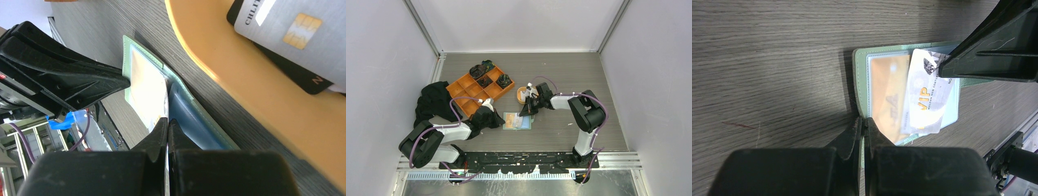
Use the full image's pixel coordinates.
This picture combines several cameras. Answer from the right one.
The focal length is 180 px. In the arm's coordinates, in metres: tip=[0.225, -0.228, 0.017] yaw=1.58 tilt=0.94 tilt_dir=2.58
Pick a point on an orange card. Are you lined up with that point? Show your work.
Orange card: at (887, 93)
Where the gripper would land if it went straight down: (858, 119)
Gap right in the picture ≈ 0.023 m
Gap up in the picture ≈ 0.022 m
Picture right, in the arm's axes = (cos(yaw), sin(yaw)) = (cos(1.58), sin(1.58)) = (-0.009, 1.000)
Picture up, in the arm's axes = (-sin(yaw), cos(yaw)) = (-1.000, -0.009)
Move = gap right × picture right + gap up × picture up = 0.023 × (-0.009, 1.000) + 0.022 × (-1.000, -0.009) = (-0.022, 0.023) m
Target = tip + move = (0.225, -0.228) + (-0.022, 0.023) = (0.203, -0.205) m
Length of the move = √((-0.022)² + 0.023²) = 0.032 m
Lined up (within 0.02 m)? 0.032 ≥ 0.02, so no
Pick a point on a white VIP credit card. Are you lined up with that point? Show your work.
White VIP credit card: at (926, 98)
Where the gripper would land if it went straight down: (858, 119)
Gap right in the picture ≈ 0.071 m
Gap up in the picture ≈ 0.015 m
Picture right, in the arm's axes = (cos(yaw), sin(yaw)) = (cos(1.58), sin(1.58)) = (-0.009, 1.000)
Picture up, in the arm's axes = (-sin(yaw), cos(yaw)) = (-1.000, -0.009)
Move = gap right × picture right + gap up × picture up = 0.071 × (-0.009, 1.000) + 0.015 × (-1.000, -0.009) = (-0.016, 0.071) m
Target = tip + move = (0.225, -0.228) + (-0.016, 0.071) = (0.209, -0.157) m
Length of the move = √((-0.016)² + 0.071²) = 0.073 m
Lined up (within 0.02 m)? 0.073 ≥ 0.02, so no
